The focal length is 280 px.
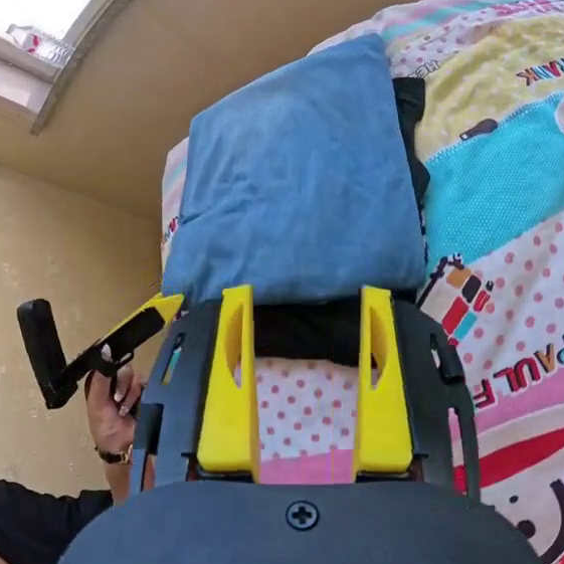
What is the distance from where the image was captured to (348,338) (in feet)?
0.898

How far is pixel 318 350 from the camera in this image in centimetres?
29.4

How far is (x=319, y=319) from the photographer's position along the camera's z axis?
29.6cm

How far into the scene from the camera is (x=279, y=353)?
32.1cm
